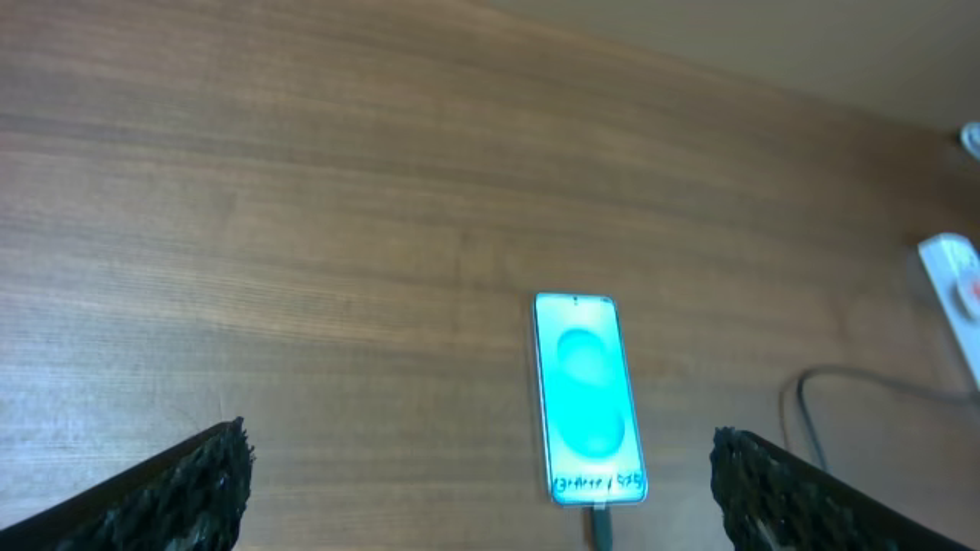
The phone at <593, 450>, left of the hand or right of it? For alignment with the phone at <593, 450>, the direction of travel is right.
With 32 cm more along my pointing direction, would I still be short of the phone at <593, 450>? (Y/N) N
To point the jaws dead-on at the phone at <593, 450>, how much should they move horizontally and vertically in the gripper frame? The alignment correction needed for the phone at <593, 450> in gripper coordinates is 6.9 cm to the right and 18.1 cm down.
